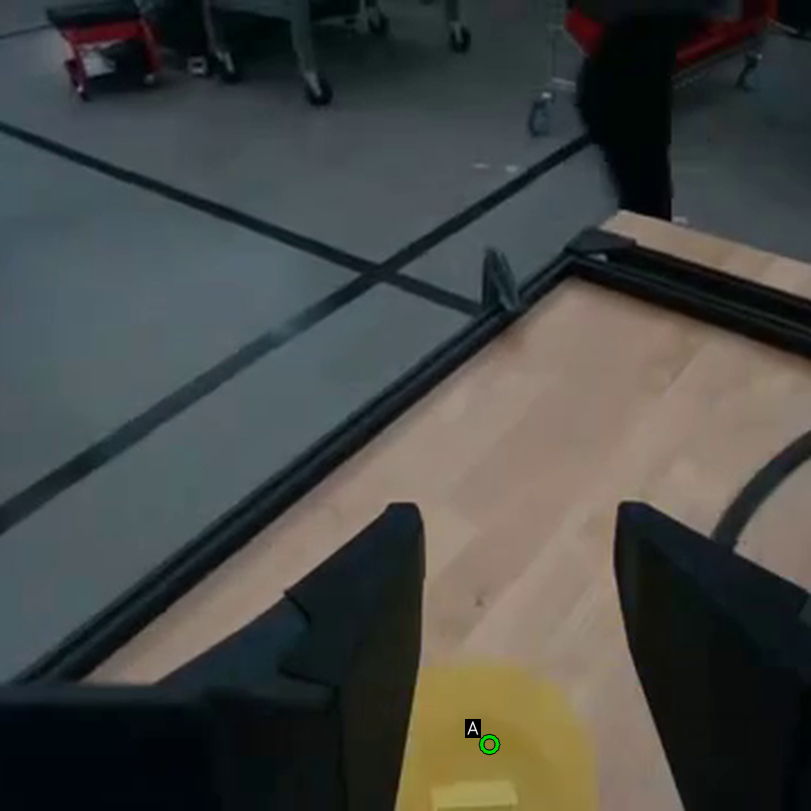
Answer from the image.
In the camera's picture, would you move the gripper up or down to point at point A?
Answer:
Down.
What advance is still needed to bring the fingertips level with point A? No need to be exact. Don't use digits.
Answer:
Two hundred twenty-eight millimetres.
